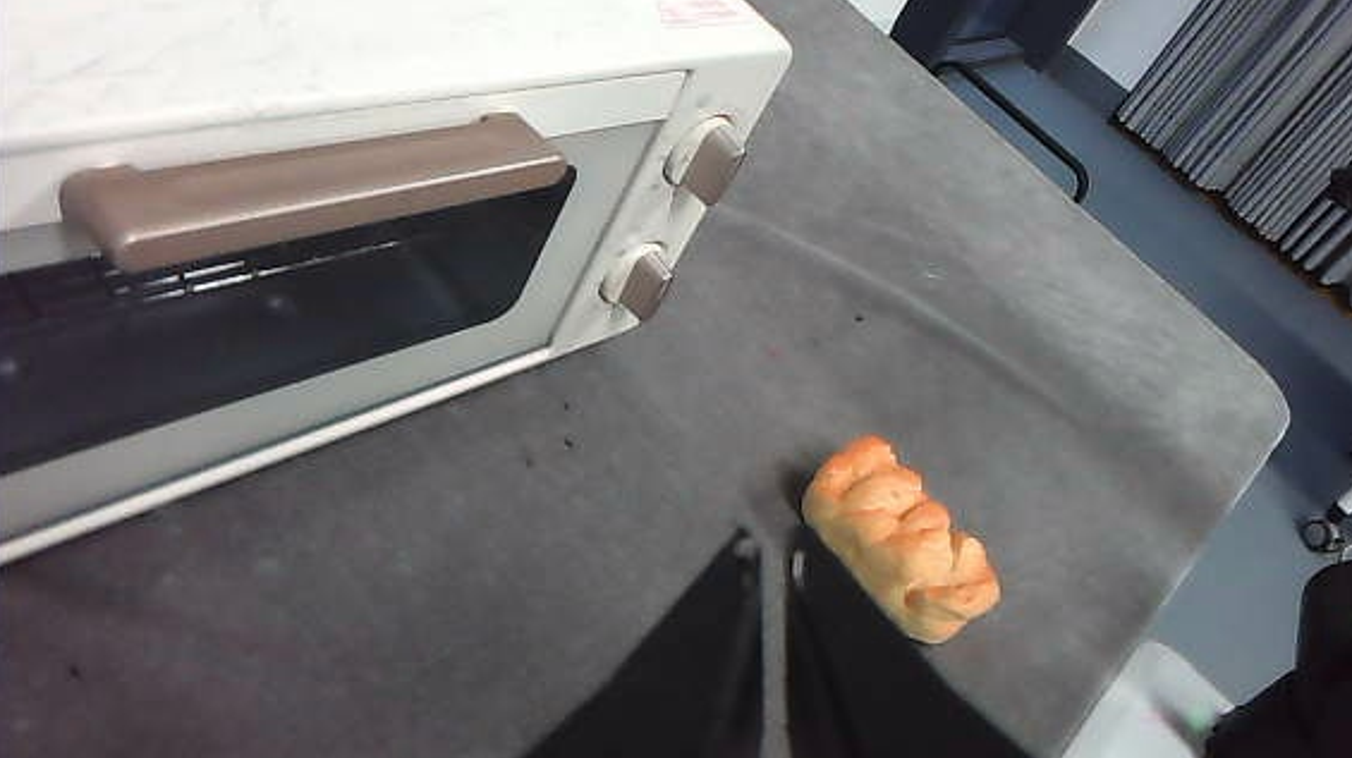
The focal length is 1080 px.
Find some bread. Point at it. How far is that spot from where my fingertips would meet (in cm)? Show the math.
Where the fingertips would meet: at (782, 561), depth ≈ 12.3 cm
Bread: at (929, 572), depth ≈ 51.3 cm
Forward = object depth - fingertip depth = 51.3 - 12.3 = 39.0 cm
Right of the fingertips ≈ 7.2 cm
Down from the fingertips ≈ 9.9 cm
Total distance = √(forward² + right² + down²) = √(39.0² + 7.2² + 9.9²) = 40.9 cm
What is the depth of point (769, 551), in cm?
11.1
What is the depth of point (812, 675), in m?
0.088
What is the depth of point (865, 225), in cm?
79.7
